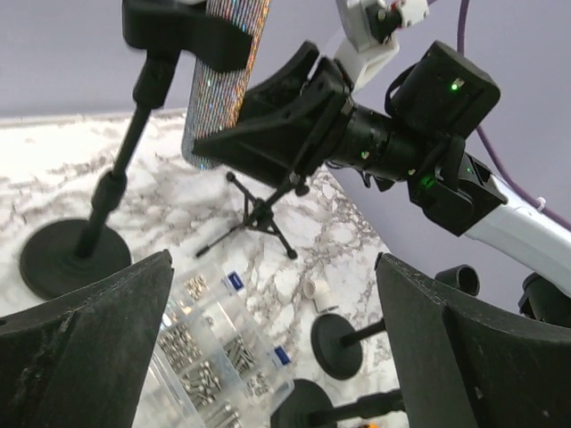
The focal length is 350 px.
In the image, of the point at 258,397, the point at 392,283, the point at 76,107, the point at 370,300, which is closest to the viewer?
the point at 392,283

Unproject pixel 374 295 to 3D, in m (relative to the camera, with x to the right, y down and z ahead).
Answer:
(0.181, 0.162, 0.733)

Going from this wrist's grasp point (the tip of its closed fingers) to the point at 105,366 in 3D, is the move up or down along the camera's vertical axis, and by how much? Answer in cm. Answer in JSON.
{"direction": "down", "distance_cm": 2.3}

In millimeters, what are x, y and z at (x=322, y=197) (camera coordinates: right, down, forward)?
(82, -49, 828)

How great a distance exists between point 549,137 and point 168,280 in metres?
0.821

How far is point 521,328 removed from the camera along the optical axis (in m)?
0.071

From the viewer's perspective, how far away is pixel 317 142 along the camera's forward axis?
276 millimetres

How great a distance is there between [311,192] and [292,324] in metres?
0.346

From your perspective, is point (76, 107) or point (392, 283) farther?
point (76, 107)

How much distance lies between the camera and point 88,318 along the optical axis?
0.089 metres

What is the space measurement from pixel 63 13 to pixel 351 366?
618mm

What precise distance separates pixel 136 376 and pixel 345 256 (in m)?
0.666

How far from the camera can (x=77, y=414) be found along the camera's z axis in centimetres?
8.5

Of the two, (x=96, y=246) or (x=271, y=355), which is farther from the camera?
(x=271, y=355)

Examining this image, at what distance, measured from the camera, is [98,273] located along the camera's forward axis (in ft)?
1.270

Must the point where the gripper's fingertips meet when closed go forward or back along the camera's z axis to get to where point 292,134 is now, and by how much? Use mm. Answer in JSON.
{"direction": "forward", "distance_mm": 124}

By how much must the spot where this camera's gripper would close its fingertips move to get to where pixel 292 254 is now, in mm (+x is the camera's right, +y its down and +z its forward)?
(14, 47, 486)

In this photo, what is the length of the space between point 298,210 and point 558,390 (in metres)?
0.685

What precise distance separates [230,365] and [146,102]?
1.070 ft

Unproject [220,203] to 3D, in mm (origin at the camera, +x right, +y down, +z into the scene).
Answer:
(-115, -25, 598)

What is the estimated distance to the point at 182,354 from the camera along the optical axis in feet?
1.350

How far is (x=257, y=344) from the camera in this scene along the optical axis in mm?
492

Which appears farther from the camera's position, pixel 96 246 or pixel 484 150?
pixel 484 150

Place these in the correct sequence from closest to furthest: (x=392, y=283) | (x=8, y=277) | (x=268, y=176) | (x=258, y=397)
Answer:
(x=392, y=283) → (x=268, y=176) → (x=8, y=277) → (x=258, y=397)

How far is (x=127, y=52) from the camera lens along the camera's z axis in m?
0.478

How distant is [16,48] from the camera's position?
37.8 centimetres

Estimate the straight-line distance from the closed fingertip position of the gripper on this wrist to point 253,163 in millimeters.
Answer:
158
